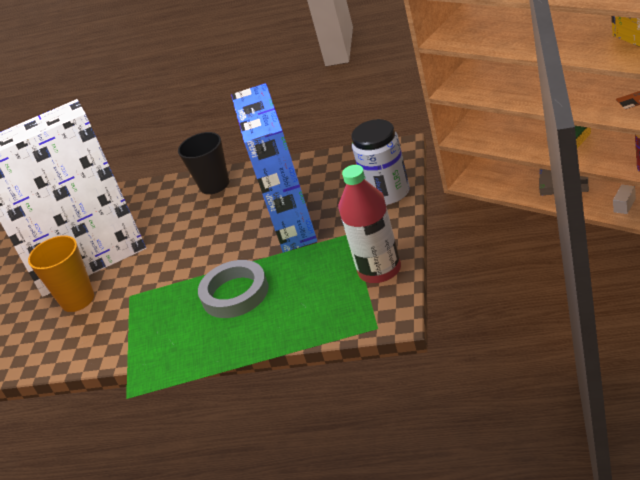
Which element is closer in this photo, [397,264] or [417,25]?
[397,264]

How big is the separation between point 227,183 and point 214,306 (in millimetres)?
356

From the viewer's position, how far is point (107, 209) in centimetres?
166.6

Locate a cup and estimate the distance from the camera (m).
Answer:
(205, 161), 1.761 m

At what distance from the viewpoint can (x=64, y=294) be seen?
1616 mm

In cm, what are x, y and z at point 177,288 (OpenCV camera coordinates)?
(-23.0, 7.8, 162.7)

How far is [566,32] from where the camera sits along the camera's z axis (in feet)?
7.83

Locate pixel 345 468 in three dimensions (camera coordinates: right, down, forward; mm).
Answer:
(54, 484, 2133)

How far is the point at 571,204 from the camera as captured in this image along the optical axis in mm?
1224

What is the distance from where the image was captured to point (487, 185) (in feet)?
9.01

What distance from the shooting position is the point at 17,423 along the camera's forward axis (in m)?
2.49

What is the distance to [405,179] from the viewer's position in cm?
165.1

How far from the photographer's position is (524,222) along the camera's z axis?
261.0 cm

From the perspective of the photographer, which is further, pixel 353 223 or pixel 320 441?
pixel 320 441

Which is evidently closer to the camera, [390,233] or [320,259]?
[390,233]

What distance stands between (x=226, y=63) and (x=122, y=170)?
0.67m

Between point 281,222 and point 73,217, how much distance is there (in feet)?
1.14

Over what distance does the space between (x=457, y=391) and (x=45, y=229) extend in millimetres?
1014

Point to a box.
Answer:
[63, 191]
